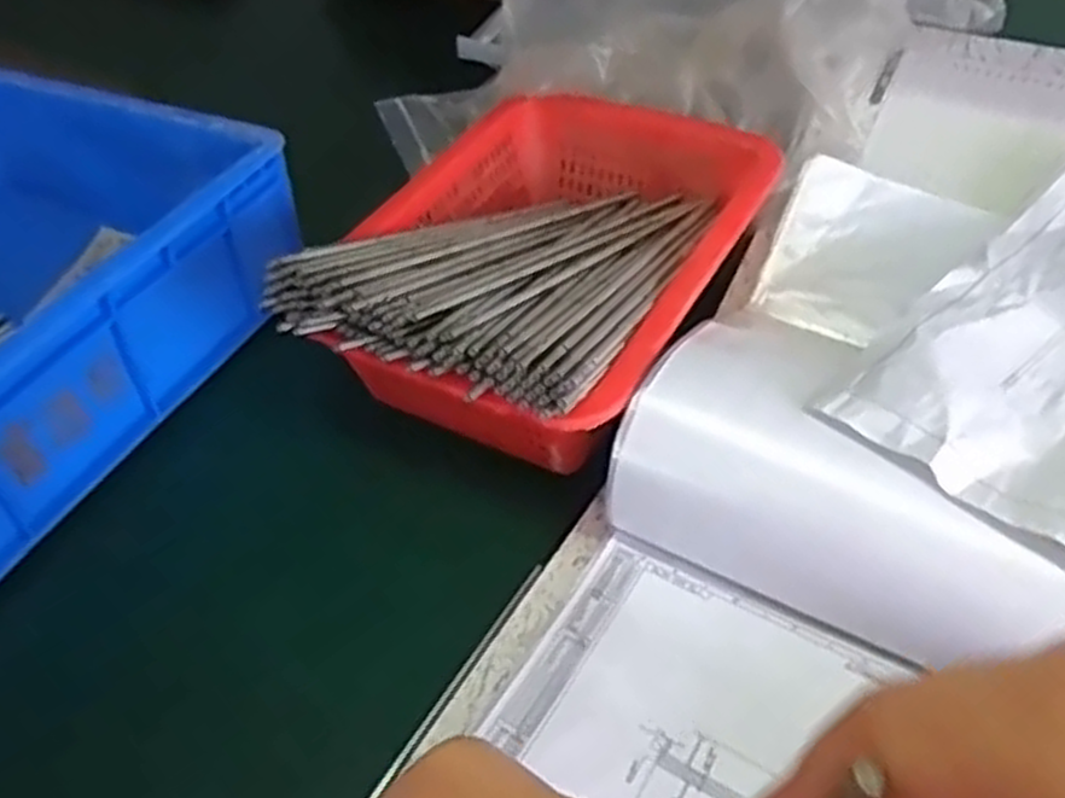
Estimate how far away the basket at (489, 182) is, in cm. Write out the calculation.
Edge pixels: (641, 107), (426, 422)
Physical size ≈ 21.9 cm
Size in the image = √((641 - 426)² + (422 - 107)²) = 381 px
Focal length ≈ 950 px
Depth = focal length · physical size / size in the image = 950 · 21.9 / 381 = 54.6 cm
